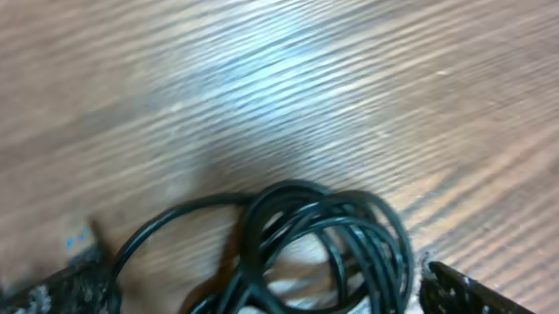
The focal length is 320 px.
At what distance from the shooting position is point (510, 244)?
0.16 meters

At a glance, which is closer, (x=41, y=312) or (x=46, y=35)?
(x=41, y=312)

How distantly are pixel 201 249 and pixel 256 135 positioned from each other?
60mm

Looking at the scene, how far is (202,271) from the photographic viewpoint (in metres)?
0.15

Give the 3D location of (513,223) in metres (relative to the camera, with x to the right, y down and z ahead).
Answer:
(0.119, 0.034, 0.163)

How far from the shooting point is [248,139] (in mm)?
149

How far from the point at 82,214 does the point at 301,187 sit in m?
0.10

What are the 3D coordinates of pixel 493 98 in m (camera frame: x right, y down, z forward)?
(0.106, -0.029, 0.160)

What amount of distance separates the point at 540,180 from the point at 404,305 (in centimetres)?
9.5

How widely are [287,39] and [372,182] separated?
0.08m

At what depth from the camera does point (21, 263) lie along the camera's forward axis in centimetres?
14.0

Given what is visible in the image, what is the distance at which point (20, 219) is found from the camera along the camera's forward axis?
139 mm

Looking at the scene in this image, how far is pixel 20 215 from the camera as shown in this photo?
13.9cm

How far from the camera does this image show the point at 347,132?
0.15 m

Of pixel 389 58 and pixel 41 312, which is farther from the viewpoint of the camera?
pixel 389 58

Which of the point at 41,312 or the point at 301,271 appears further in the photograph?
the point at 301,271

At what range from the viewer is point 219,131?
14.7 centimetres

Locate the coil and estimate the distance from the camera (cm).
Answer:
(319, 255), 15.3 cm
